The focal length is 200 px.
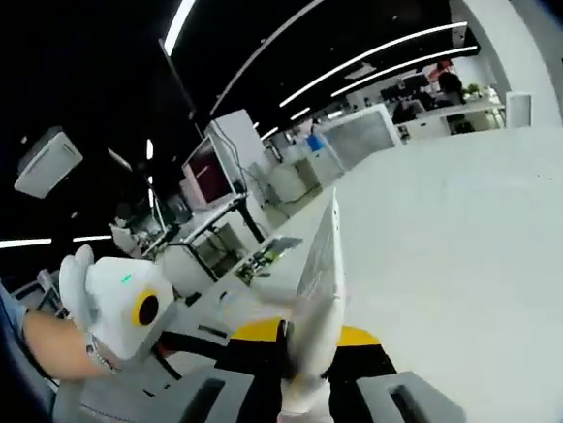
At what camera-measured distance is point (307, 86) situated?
473.1 cm

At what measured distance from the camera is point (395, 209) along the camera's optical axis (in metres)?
0.365

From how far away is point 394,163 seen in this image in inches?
25.22

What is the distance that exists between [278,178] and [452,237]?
3.654m

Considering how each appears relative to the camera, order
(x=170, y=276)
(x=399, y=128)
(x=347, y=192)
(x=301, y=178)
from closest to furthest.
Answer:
(x=347, y=192), (x=170, y=276), (x=399, y=128), (x=301, y=178)

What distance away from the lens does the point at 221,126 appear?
161.74 inches

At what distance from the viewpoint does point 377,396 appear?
37 millimetres

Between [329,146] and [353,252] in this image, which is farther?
[329,146]

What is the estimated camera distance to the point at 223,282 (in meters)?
0.461

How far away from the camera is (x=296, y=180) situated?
3.728 metres

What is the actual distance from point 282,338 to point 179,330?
108mm

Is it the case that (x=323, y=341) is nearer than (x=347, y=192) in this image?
Yes

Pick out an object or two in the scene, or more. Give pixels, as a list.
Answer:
- tube (319,268)

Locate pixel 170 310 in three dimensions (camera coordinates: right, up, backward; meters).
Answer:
(-0.092, -0.076, -0.133)

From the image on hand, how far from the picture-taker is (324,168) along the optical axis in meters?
2.976

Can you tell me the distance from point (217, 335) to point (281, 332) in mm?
90

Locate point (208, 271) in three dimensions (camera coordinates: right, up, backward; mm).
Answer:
(-595, -466, -1530)

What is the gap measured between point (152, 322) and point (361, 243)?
1.045 feet
